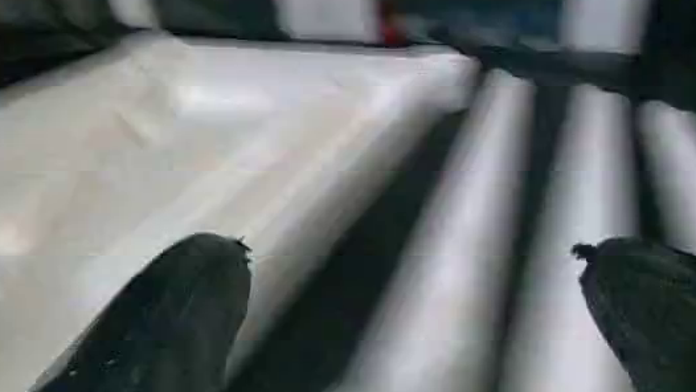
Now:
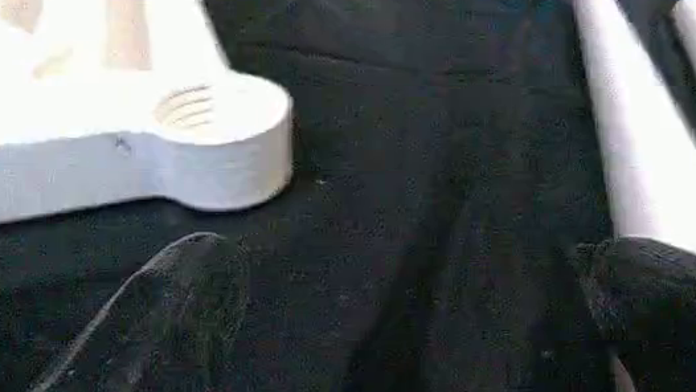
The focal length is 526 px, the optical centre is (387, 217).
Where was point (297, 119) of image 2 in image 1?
hidden
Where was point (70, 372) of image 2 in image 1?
on the gripper
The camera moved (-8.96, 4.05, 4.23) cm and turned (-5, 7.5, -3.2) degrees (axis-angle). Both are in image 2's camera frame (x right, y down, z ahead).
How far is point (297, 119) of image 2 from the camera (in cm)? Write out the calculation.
Match in image 1: hidden, so can't triangulate
Estimated depth ≈ 27.5 cm
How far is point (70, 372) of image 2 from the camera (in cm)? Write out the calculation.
Match in image 1: it moves with the camera, so can't triangulate
Estimated depth ≈ 5.9 cm
